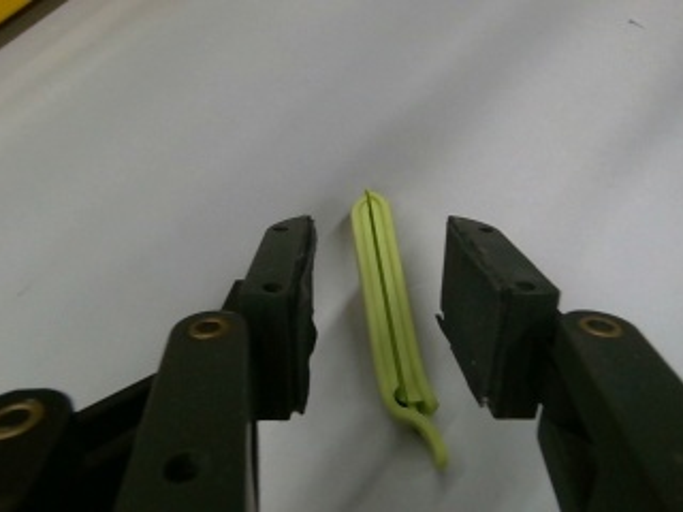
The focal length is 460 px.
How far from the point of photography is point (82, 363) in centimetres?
12.2

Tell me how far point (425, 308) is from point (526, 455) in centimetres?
4.1

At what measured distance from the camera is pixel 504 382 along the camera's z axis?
0.078m

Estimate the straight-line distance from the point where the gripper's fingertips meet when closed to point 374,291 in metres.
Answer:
0.009

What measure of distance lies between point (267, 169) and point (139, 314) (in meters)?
0.054

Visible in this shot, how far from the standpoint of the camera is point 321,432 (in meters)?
0.111

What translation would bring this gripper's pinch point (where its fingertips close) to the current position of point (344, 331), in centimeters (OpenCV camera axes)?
(-1.1, 1.7, 0.8)

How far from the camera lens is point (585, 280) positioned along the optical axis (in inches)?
4.67

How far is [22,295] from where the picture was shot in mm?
131

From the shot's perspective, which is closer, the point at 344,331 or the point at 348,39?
the point at 344,331

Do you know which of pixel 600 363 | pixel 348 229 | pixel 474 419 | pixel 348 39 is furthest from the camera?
pixel 348 39

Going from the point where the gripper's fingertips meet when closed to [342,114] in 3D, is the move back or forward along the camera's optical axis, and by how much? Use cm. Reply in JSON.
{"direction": "forward", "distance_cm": 3.3}

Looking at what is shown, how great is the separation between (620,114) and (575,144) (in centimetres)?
1.8

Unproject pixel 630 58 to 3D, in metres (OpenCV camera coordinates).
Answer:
(0.091, -0.062, 0.142)

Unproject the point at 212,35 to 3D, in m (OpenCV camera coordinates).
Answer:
(-0.045, -0.077, 0.161)

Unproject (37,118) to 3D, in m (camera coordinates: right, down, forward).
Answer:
(-0.100, -0.045, 0.154)

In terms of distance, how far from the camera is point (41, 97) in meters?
0.157

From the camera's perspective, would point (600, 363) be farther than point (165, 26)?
No

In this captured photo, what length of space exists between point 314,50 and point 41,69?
96 mm

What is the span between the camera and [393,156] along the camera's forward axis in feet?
0.449

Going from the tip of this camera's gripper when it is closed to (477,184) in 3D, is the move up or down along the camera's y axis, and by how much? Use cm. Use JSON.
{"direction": "up", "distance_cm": 2.2}

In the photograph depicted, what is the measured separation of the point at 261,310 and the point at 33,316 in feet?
0.297

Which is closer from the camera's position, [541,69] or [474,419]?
[474,419]

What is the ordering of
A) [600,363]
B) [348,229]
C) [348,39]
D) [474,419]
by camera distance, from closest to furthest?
[600,363]
[474,419]
[348,229]
[348,39]

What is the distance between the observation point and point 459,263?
90mm

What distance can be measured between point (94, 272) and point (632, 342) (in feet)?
0.427

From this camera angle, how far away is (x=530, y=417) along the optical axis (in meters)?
0.081
